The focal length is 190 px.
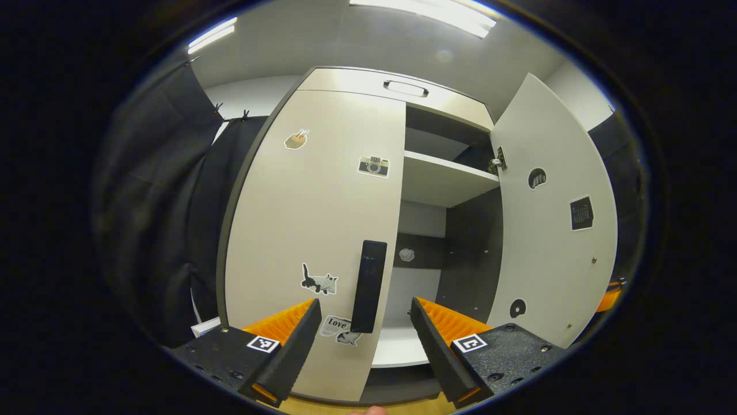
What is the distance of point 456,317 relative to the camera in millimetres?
96

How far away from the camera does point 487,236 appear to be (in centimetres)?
36.8

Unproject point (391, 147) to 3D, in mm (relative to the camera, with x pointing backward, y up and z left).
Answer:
(-305, 125, -43)

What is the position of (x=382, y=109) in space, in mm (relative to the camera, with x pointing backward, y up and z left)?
(-330, 238, -31)

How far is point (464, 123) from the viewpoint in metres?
0.375

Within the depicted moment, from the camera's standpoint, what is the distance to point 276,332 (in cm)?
8.0

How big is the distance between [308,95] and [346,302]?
0.461 metres

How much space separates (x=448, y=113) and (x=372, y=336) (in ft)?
1.785

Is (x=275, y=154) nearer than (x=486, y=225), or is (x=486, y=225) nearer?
(x=275, y=154)

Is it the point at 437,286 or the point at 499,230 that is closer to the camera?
the point at 499,230

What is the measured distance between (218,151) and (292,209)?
941mm

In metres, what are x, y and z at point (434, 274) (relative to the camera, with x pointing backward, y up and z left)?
(-0.557, -0.245, -0.227)

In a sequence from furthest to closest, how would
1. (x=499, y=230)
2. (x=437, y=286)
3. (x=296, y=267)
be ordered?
1. (x=437, y=286)
2. (x=499, y=230)
3. (x=296, y=267)

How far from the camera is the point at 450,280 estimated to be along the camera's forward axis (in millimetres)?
489

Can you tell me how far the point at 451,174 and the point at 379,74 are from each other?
14.84 inches

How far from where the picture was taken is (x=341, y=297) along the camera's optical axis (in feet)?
0.765

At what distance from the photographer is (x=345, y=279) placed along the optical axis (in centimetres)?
24.0

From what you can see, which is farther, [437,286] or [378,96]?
[437,286]

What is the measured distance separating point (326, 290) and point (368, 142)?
0.279 meters

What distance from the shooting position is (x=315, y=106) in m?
0.312

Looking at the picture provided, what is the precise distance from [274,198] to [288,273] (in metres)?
0.127

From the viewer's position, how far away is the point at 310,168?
0.899 feet

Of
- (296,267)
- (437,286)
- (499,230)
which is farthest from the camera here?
(437,286)
